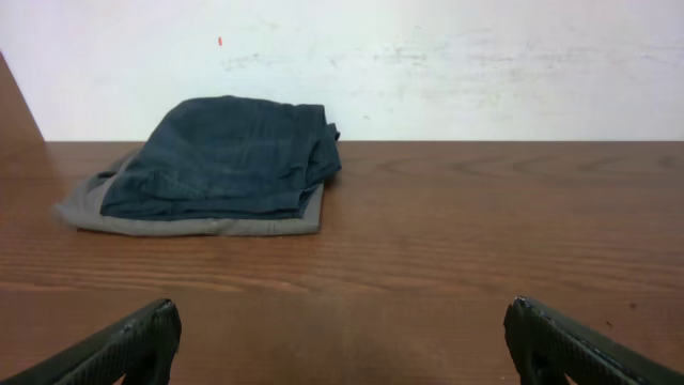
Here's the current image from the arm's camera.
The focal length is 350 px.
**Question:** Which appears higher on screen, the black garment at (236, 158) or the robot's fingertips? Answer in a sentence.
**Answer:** In the camera image, the black garment at (236, 158) appears higher than the robot's fingertips.

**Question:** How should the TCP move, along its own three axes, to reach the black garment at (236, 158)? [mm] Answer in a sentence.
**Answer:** The gripper should go 140 mm left, 86 mm down and 354 mm forward.

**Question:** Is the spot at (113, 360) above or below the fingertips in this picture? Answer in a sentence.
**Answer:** The spot at (113, 360) appears below the fingertips in the picture.

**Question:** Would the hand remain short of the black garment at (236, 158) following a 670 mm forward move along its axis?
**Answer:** Nope

